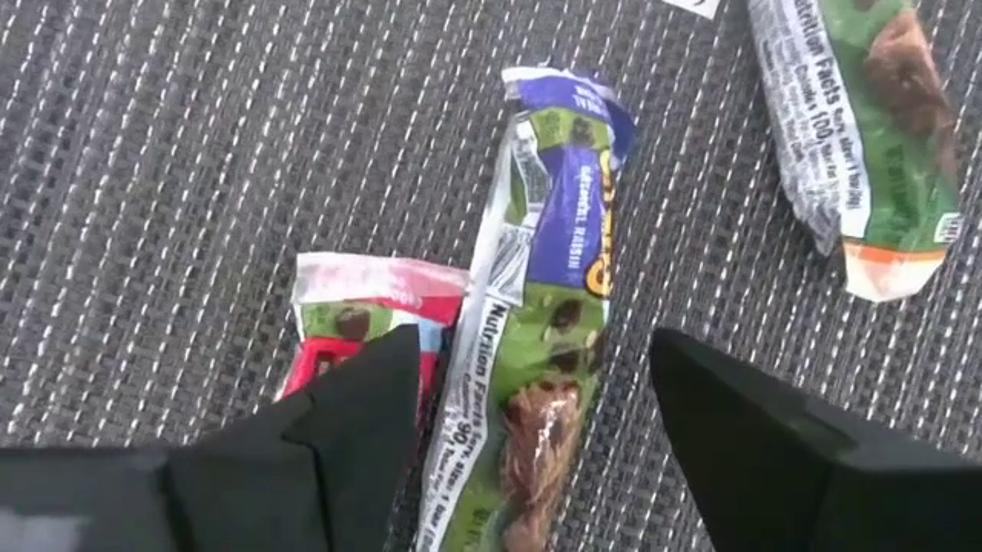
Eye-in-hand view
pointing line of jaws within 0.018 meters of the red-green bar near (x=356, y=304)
No.
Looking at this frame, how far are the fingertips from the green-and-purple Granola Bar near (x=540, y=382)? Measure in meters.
0.008 meters.
